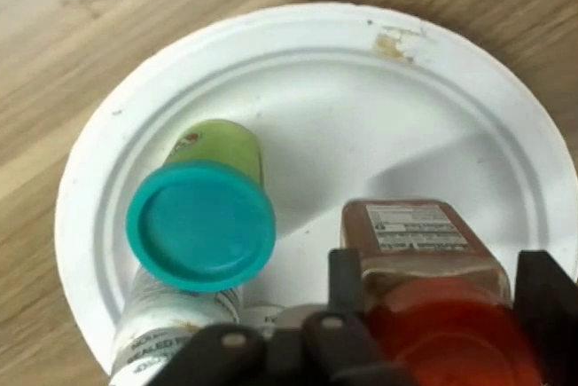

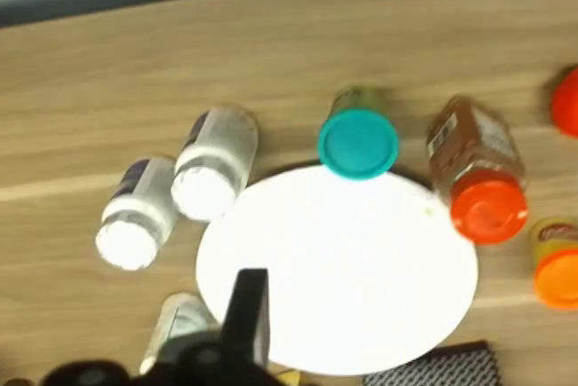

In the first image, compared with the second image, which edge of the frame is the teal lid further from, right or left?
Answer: right
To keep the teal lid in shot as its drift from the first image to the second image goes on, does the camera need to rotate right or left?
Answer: right
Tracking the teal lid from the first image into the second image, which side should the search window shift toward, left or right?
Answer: right
